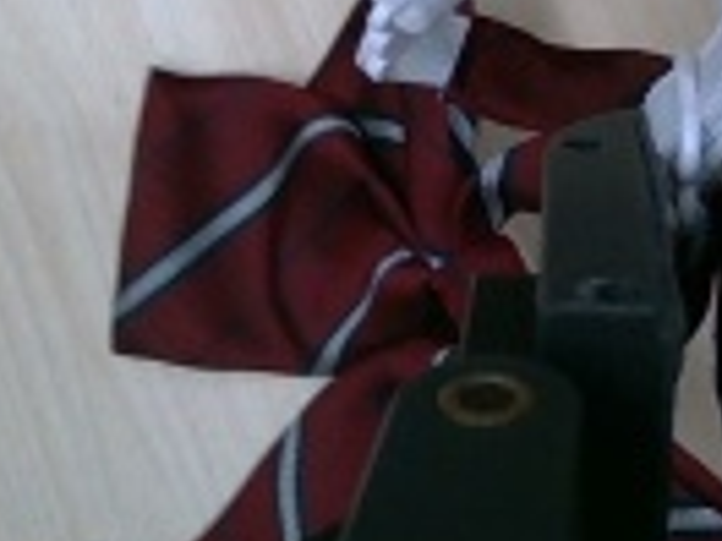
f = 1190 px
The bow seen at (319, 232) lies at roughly 25.0 cm from the camera.
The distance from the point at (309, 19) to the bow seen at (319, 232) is 4.6 cm.
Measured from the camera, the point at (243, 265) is 25.4 cm away.
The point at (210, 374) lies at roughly 26.5 cm from the camera.
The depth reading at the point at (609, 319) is 7.6 cm.
